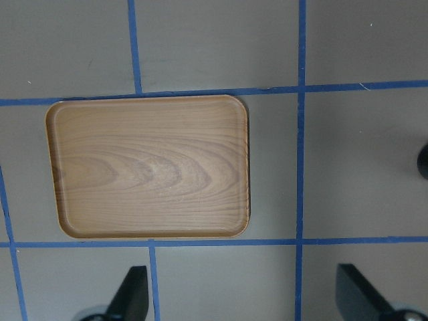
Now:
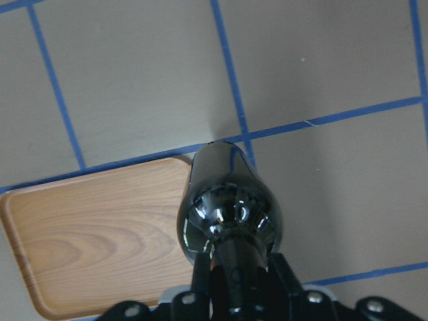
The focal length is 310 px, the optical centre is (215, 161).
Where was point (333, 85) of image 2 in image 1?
[392, 54]
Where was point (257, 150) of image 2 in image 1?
[308, 103]
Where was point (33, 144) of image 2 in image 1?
[93, 59]
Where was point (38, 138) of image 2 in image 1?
[100, 54]
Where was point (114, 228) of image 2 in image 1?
[156, 156]
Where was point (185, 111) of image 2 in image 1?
[249, 53]
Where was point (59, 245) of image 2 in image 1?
[98, 164]
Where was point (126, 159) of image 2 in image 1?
[181, 90]
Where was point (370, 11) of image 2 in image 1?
out of view
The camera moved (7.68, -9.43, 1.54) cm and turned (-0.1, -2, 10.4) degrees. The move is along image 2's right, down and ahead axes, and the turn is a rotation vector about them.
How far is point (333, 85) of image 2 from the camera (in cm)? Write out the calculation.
In image 1: (392, 54)
Lens distortion: small
Without the rotation = (392, 54) rotated by (0.1, 2, -10.4) degrees = (384, 19)
Disparity in y = 19 - 85 = -66 px
Pixels from centre = 19 - 161 = -142 px
Depth = (focal length * move down - pixels from centre * move ahead) / disparity = (310 * (-9.43) - (-142) * 1.54) / (-66) = (-2923.3 - (-218.68)) / (-66) = -2704.62 / (-66) = 41.0 cm
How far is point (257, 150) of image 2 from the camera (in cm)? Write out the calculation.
In image 1: (308, 103)
Lens distortion: small
Without the rotation = (308, 103) rotated by (0.1, 2, -10.4) degrees = (308, 85)
Disparity in y = 85 - 150 = -65 px
Pixels from centre = 85 - 161 = -76 px
Depth = (focal length * move down - pixels from centre * move ahead) / disparity = (310 * (-9.43) - (-76) * 1.54) / (-65) = (-2923.3 - (-117.04)) / (-65) = -2806.26 / (-65) = 43.2 cm
